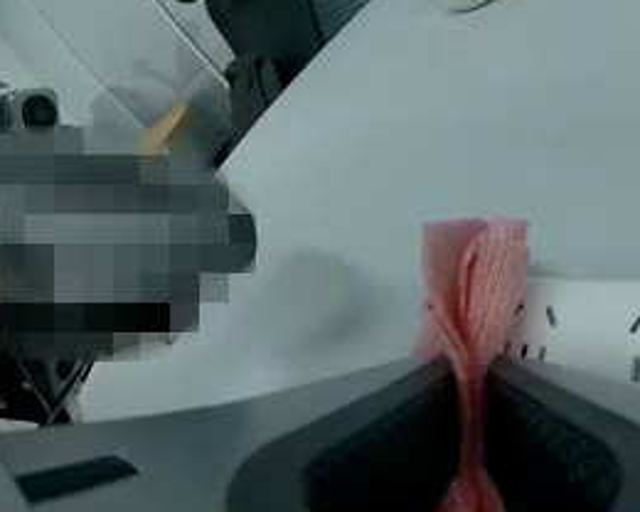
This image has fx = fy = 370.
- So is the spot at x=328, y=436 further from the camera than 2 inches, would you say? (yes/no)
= Yes.
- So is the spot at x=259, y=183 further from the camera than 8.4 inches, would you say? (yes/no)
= Yes.
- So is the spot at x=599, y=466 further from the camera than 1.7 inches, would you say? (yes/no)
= Yes.
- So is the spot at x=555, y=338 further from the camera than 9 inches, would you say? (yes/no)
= No.
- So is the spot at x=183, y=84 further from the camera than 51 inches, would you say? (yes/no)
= Yes.
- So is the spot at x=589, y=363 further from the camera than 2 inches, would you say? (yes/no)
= Yes.
